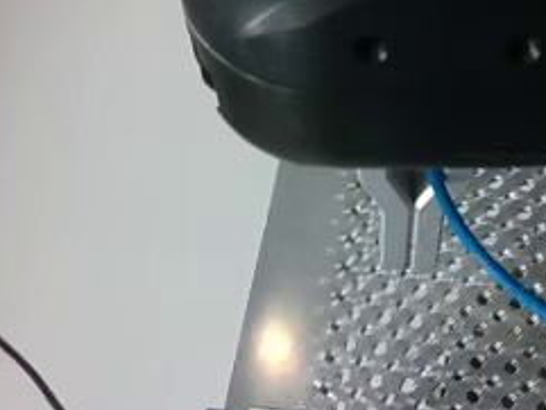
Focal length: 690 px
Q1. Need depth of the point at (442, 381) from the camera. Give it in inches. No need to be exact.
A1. 16

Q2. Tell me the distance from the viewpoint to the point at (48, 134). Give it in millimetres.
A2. 593

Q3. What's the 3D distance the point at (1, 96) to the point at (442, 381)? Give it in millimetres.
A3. 443

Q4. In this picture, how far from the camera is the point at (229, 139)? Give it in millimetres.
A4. 541

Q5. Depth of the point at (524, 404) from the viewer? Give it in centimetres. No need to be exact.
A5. 39

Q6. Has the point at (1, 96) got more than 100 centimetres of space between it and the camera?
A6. no

